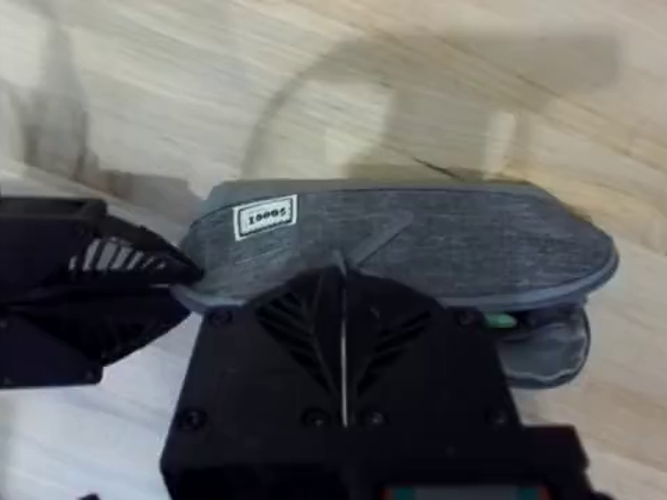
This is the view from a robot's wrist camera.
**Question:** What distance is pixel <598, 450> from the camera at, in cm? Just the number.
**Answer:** 34.9

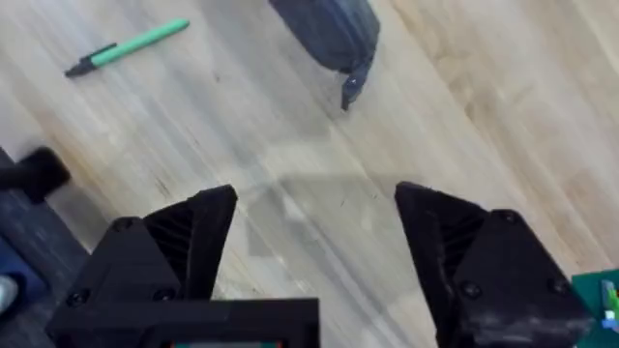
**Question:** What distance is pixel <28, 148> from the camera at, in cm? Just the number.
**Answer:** 39.1

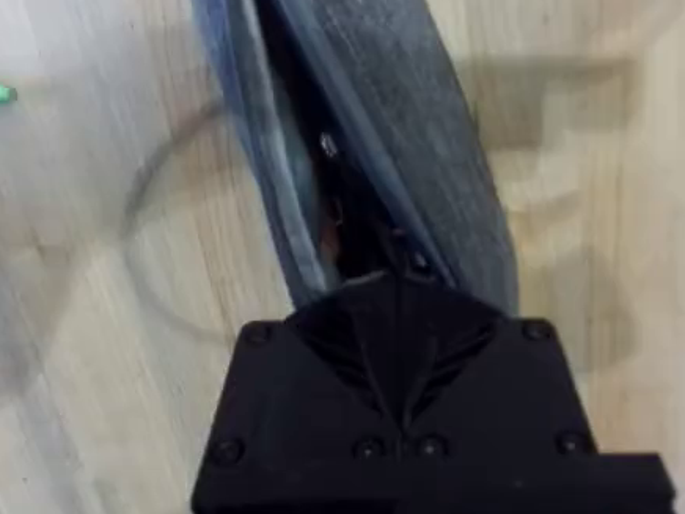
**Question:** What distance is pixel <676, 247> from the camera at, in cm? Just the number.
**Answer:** 26.9

